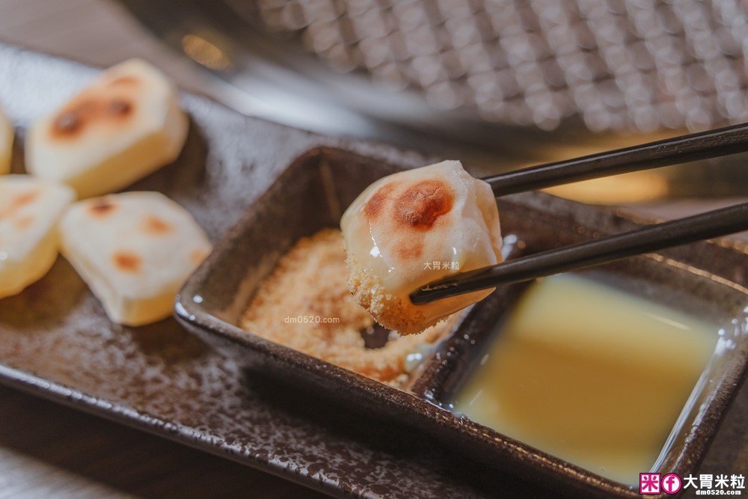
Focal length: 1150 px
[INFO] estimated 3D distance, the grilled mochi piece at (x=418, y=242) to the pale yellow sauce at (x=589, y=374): 5.1 cm
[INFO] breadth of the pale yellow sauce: 4.8 cm
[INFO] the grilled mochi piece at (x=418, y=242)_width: 2.8 cm
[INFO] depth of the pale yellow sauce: 22.6 cm
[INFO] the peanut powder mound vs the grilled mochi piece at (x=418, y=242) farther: the peanut powder mound
